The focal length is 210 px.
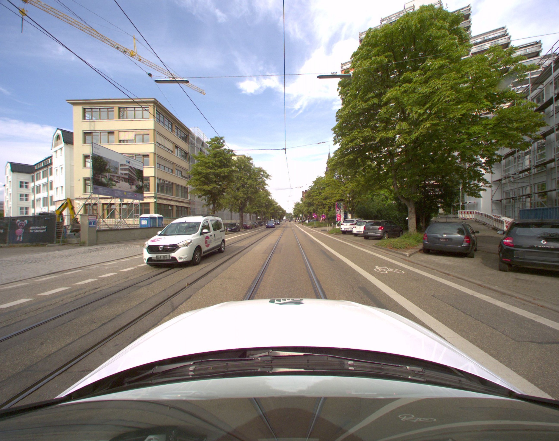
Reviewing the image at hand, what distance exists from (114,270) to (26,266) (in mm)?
4284

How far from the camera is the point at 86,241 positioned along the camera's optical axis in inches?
519

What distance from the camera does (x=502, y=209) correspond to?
71.4 ft

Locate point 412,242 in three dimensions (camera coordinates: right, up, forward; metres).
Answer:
(6.94, -1.24, 11.25)

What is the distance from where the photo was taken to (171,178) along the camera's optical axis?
128 feet

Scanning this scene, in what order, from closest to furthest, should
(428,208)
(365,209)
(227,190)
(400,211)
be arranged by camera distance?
(428,208) → (400,211) → (227,190) → (365,209)

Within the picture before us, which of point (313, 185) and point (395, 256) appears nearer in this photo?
point (395, 256)

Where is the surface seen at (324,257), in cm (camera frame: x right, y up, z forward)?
(164, -152, 836)

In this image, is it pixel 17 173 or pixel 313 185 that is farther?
pixel 17 173

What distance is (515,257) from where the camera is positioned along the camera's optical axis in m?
5.79

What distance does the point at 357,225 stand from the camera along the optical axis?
61.0ft

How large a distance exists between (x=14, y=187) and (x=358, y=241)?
10060cm

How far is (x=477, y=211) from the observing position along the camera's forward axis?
21828mm

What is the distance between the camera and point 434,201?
17.5m

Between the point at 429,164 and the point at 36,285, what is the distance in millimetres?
20395

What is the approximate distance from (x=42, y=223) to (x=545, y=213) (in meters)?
32.3

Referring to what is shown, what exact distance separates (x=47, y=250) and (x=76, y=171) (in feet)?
106

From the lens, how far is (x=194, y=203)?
160ft

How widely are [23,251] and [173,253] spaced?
11080 millimetres

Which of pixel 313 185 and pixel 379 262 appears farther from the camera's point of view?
pixel 313 185

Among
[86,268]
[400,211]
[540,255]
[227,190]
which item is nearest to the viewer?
[540,255]

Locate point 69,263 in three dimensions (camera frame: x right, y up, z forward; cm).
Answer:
(-894, -181, 872)

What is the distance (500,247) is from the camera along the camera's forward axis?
607 cm
